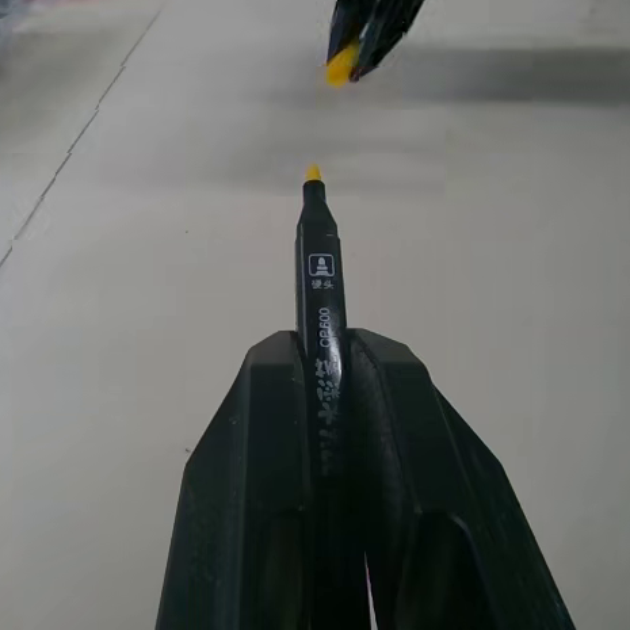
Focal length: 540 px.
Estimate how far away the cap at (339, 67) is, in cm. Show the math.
True size ≈ 2.3 cm
Edge pixels: (332, 84), (350, 43)
Size in pixels = √((350 − 332)² + (84 − 43)²) = 45 px
Distance from the camera = focal length × true size ÷ size in pixels = 540 × 2.3 ÷ 45 = 27.6 cm
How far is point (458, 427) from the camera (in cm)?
6.7
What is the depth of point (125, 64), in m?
0.406
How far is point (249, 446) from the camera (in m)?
0.063
